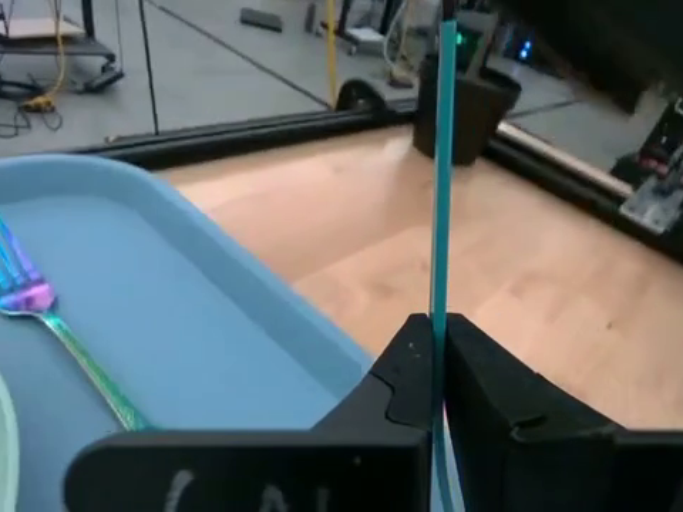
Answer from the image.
viewer distance to the fork at 27,307 (cm) = 24.9
the spot at pixel 98,322 to the fork at 27,307 dist (cm) = 3.4
farther object (the spot at pixel 71,76 | the spot at pixel 392,216) = spot at pixel 71,76
the spot at pixel 487,455 depth value (cm) = 6.4
the spot at pixel 168,384/the spot at pixel 101,192 closer to camera = spot at pixel 168,384
Euclidean the spot at pixel 168,384–the spot at pixel 392,216 (cm) = 23.8
the spot at pixel 98,322/the spot at pixel 40,125 farther from lens = spot at pixel 40,125
dist the spot at pixel 40,125 to the spot at pixel 487,455 (cm) = 245.9
